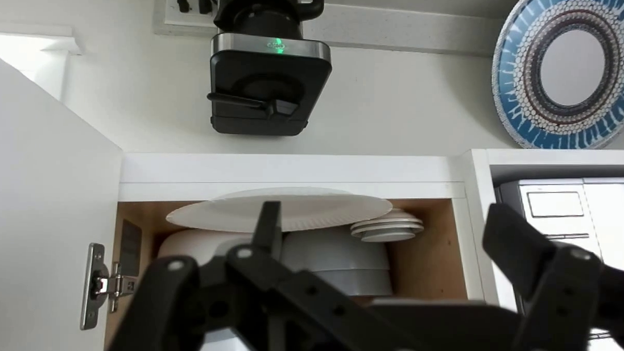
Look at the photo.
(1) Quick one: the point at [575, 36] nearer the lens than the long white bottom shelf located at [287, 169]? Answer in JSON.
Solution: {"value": false}
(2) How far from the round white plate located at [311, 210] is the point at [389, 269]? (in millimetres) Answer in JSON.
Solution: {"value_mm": 211}
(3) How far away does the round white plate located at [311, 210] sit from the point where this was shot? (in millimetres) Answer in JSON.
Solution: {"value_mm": 414}
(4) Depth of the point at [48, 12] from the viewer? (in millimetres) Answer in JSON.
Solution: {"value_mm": 768}
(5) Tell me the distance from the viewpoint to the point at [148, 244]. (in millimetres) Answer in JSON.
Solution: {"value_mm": 483}
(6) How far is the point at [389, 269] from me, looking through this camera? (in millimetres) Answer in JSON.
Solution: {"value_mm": 559}
